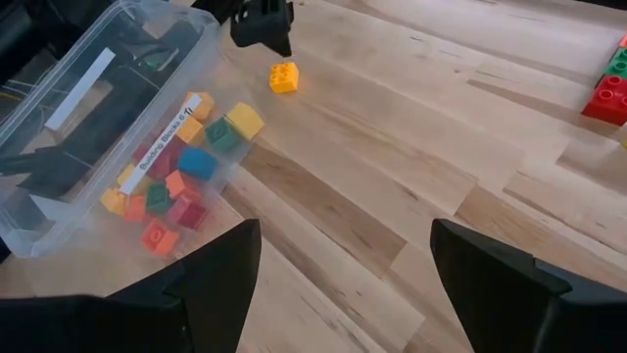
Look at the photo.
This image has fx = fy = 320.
Prompt: Is the red block at (605, 108) within a radius of 20 centimetres around the gripper fingertips? Yes or no?
Response: no

Prompt: How much space is there between your fingertips and the small yellow cube at (114, 199)? Give it in cm.
Response: 26.3 centimetres

Prompt: State the lateral offset of the green brick at (160, 201) with respect to the gripper tips. Give it in cm.
Response: left by 17.6 centimetres

Prompt: Is the yellow block at (242, 117) less than 74 centimetres from where the fingers end? Yes or no?
Response: yes

Prompt: how far forward must the claw go to be level with the green brick at (160, 201)
Give it in cm.
Response: 20.2 centimetres

